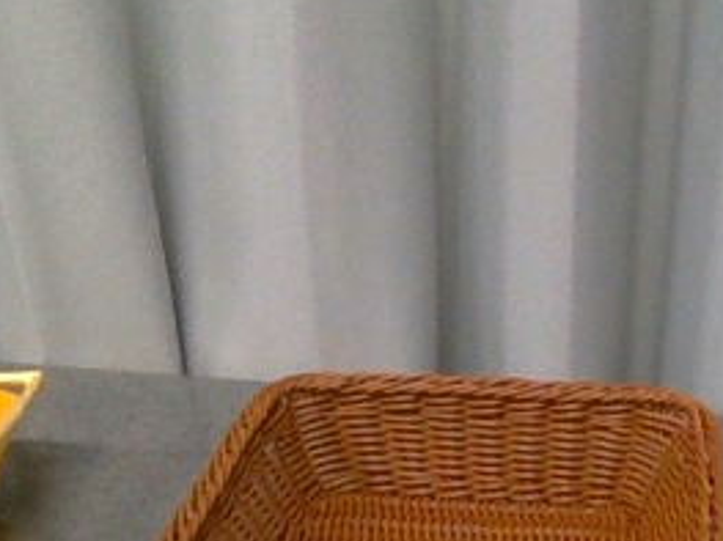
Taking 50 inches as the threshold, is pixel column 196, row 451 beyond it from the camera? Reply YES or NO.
NO
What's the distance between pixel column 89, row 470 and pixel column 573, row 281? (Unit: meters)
Straight line: 0.311 meters.
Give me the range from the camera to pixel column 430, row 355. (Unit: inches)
28.4 inches from the camera.
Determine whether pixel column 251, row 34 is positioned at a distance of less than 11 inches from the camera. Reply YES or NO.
NO
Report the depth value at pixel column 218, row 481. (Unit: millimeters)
The camera is 521 millimeters from pixel column 218, row 481.
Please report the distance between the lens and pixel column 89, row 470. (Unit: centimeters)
Somewhere near 66.3 centimeters.
